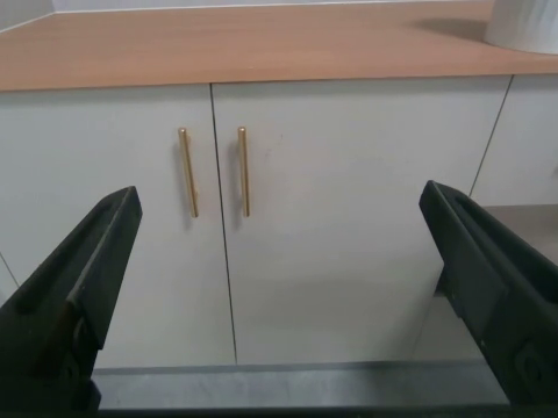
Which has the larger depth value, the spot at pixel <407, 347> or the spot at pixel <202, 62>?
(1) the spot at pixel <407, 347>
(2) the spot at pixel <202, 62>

1

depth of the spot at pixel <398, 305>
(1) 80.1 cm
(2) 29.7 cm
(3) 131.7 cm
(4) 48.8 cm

1

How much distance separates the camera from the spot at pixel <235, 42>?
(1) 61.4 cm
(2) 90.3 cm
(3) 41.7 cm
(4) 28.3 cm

1

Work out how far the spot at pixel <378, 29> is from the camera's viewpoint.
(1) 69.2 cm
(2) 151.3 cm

1

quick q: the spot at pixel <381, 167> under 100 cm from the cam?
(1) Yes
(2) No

1

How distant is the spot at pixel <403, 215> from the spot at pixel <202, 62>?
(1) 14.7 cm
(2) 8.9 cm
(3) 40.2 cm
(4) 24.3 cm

3

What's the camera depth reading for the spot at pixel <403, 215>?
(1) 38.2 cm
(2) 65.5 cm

2

